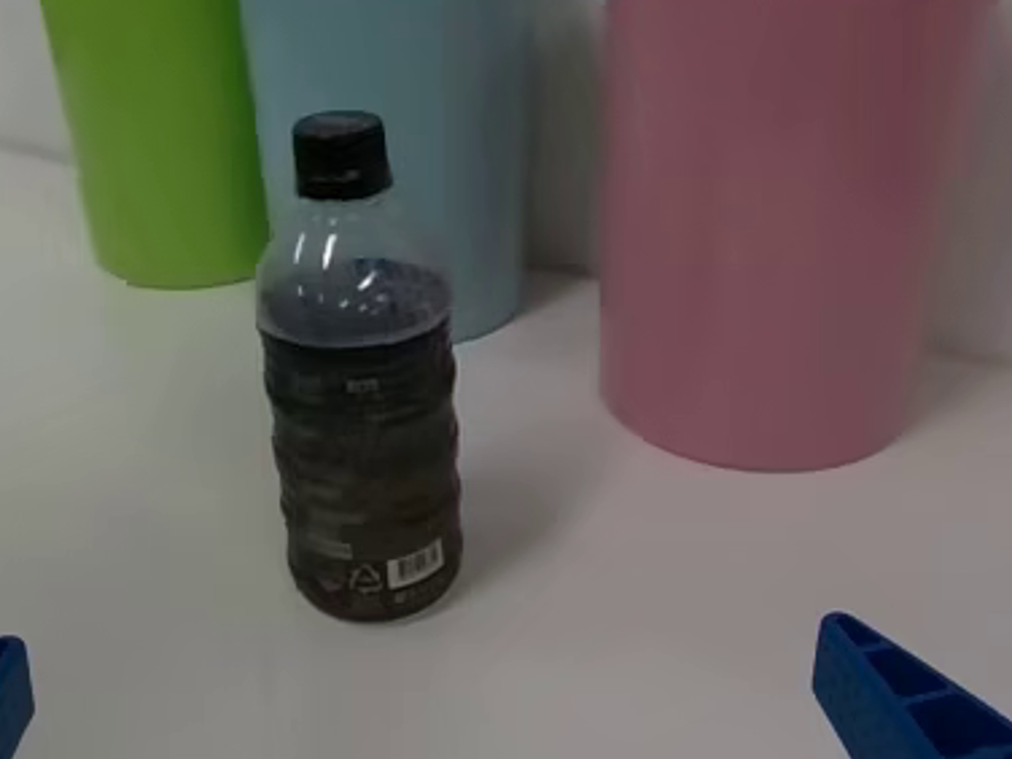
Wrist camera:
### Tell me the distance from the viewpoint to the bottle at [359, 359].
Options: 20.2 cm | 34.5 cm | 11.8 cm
34.5 cm

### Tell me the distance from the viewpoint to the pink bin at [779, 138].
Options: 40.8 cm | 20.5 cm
40.8 cm

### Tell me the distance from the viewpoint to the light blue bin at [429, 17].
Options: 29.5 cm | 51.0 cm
51.0 cm

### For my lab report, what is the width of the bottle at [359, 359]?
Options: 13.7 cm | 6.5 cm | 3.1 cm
6.5 cm

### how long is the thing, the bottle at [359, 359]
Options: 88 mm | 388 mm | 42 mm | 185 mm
185 mm

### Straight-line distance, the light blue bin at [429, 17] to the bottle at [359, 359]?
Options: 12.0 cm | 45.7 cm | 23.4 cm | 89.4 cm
23.4 cm

